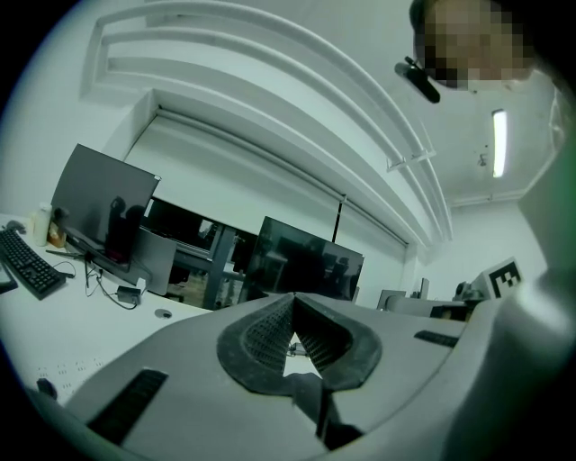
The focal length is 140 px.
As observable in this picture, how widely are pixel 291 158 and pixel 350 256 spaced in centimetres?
77.1

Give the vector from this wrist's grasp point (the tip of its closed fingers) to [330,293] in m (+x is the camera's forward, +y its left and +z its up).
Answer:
(0.493, -0.191, -0.260)

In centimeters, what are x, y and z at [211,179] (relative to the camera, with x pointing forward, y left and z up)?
(75.1, 48.9, 31.0)

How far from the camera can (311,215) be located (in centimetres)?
107.2

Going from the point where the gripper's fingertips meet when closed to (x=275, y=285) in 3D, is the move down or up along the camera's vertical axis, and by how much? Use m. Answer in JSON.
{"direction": "down", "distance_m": 0.161}

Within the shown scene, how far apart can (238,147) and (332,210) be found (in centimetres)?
91.0

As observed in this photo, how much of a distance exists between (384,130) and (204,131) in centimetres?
124.7

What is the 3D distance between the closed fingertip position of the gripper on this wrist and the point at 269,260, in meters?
0.38

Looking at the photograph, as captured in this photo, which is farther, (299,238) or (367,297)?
(367,297)

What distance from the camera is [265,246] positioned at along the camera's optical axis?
1.558 feet

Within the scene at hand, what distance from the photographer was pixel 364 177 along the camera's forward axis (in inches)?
43.92

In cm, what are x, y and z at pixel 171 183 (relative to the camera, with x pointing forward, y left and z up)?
(64.1, 70.9, 27.7)

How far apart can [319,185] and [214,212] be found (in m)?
0.82

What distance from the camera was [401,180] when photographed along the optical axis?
119.0 cm

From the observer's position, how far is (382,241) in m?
1.56

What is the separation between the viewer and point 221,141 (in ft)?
2.55

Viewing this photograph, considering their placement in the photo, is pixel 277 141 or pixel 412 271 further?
pixel 412 271

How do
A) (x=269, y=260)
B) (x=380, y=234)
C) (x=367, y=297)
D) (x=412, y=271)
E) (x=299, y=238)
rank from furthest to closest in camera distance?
1. (x=412, y=271)
2. (x=380, y=234)
3. (x=367, y=297)
4. (x=299, y=238)
5. (x=269, y=260)

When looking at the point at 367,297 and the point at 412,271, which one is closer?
the point at 367,297

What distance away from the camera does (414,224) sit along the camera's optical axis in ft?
5.15

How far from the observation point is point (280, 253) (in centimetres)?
49.8

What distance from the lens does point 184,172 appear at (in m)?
0.68

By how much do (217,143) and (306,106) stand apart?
2.130 ft

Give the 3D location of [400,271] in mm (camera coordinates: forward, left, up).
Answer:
(1818, -1819, -699)

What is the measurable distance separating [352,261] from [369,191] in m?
0.81

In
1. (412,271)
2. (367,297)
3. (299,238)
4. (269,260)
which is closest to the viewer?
(269,260)

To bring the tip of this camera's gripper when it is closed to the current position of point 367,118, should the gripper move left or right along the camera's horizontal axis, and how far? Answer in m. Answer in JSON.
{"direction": "right", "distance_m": 0.482}
